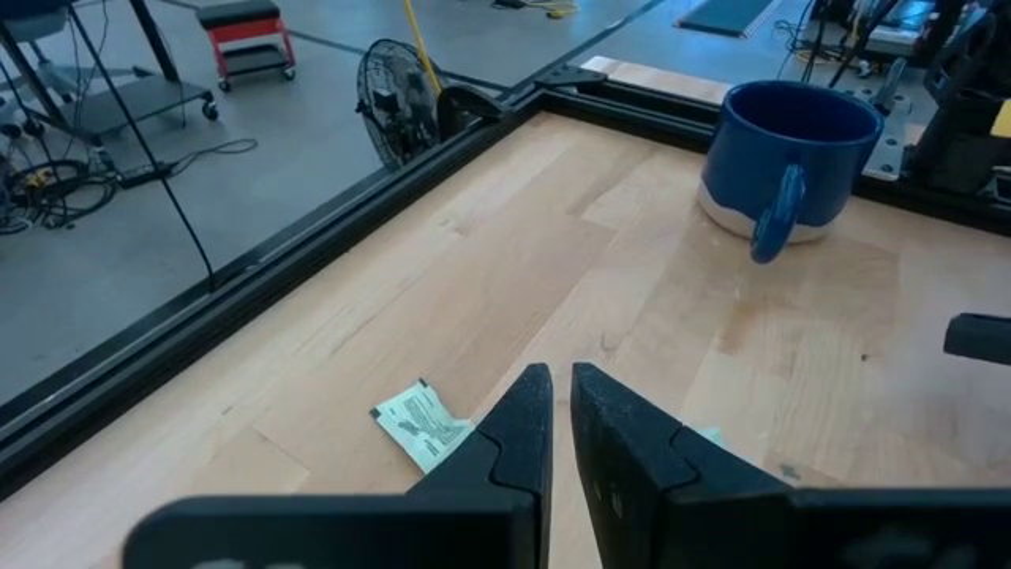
The dark blue mug near (785, 158) has a width of 9.7 cm.
The picture puts the dark blue mug near (785, 158) at a depth of 32.8 cm.
